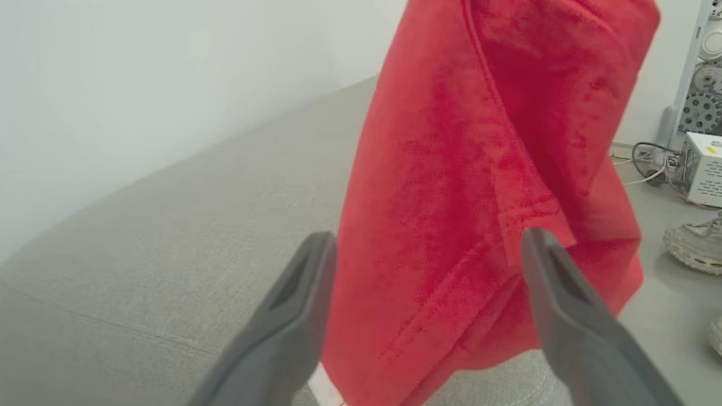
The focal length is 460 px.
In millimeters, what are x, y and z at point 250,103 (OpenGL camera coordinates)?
(-220, 204, -995)

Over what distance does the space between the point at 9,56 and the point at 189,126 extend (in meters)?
0.304

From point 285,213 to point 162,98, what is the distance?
1.307 ft

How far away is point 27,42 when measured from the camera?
1.988 ft

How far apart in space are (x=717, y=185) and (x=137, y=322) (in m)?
1.295

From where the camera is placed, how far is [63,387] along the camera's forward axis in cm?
40.4

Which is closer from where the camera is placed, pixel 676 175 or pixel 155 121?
pixel 155 121

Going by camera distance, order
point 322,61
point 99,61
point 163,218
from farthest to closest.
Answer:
point 322,61, point 99,61, point 163,218

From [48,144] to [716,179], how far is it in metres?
1.379

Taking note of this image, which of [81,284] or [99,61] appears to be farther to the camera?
[99,61]

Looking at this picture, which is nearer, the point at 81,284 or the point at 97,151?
the point at 81,284

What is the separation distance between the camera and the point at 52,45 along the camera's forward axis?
63.2 centimetres

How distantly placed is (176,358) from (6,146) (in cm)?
40.8

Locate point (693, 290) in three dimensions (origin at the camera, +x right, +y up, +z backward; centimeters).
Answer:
(73.9, -19.6, -92.1)

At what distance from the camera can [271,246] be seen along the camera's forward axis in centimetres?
47.9

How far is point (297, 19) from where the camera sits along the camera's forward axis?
1.046m

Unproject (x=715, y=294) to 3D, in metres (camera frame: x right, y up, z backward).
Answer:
(0.779, -0.204, -0.899)

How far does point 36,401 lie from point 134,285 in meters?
0.119

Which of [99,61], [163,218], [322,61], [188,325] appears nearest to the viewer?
[188,325]

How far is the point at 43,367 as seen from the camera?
41.3 cm

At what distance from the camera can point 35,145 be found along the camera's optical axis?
2.120 feet

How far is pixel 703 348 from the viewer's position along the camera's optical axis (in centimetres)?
77.8

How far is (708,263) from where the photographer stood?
963 mm
